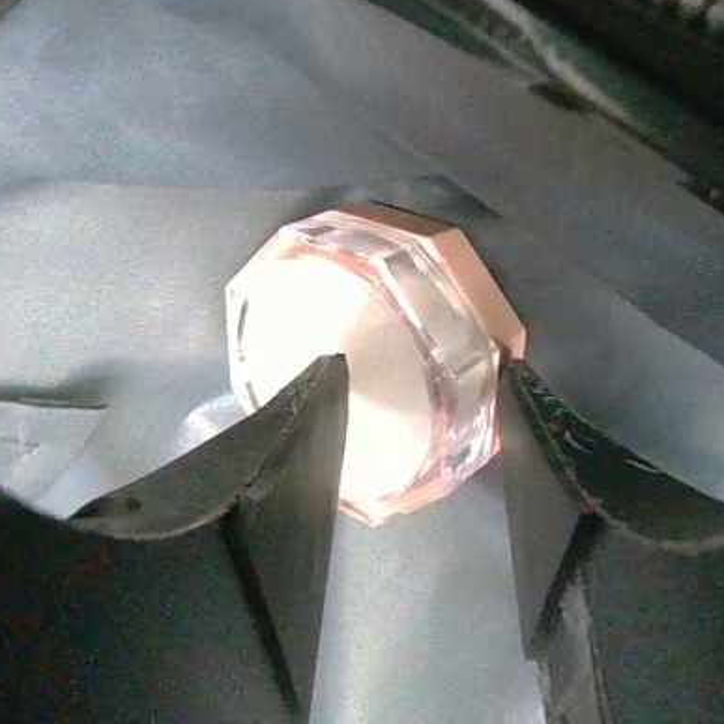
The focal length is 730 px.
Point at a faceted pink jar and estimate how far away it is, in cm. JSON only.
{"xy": [373, 322], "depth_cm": 14.2}
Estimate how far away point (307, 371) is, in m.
0.133
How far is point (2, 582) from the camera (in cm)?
3.5
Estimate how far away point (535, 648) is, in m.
0.102
